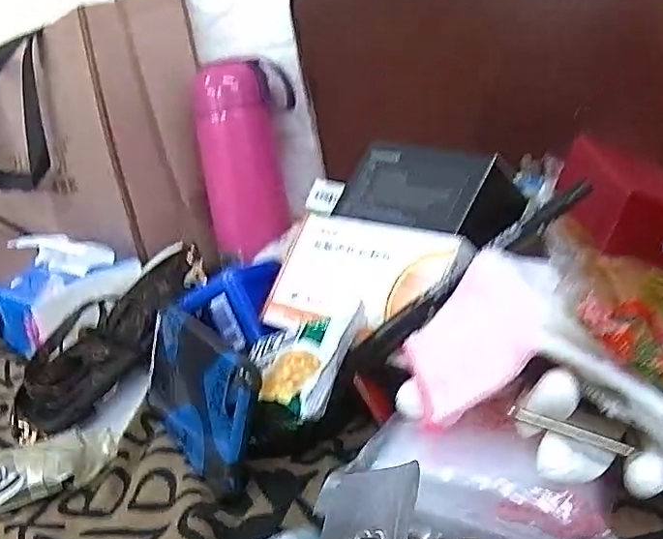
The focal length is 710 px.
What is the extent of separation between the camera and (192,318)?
1.302 feet

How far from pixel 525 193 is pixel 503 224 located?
3.4 cm

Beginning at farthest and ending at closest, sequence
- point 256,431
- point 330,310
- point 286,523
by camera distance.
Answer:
point 330,310 → point 256,431 → point 286,523

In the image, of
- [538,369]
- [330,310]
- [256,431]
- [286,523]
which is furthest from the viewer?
[330,310]

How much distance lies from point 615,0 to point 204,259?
39.6cm

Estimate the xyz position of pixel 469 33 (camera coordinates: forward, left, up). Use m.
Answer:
(0.479, -0.091, 0.166)

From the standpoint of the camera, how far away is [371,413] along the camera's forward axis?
0.369 meters

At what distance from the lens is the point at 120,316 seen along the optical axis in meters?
0.479

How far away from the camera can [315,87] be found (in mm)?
565

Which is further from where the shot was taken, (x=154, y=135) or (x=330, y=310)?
(x=154, y=135)

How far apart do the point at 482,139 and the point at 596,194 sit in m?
0.197

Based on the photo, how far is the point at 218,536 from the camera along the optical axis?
0.982 ft

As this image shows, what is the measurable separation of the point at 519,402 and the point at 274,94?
39.3 cm

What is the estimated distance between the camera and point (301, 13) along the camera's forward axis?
1.793 feet

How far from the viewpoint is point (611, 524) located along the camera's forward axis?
24.3 cm

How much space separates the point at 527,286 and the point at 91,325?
0.318 metres

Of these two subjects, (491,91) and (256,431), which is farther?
(491,91)

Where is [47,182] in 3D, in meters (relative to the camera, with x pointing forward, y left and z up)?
(0.645, 0.268, 0.088)

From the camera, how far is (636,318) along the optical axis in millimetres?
230

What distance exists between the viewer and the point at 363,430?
0.358 m

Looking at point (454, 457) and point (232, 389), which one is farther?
point (232, 389)

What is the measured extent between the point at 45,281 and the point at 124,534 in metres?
0.287

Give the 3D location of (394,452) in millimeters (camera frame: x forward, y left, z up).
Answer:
(270, -24, -70)
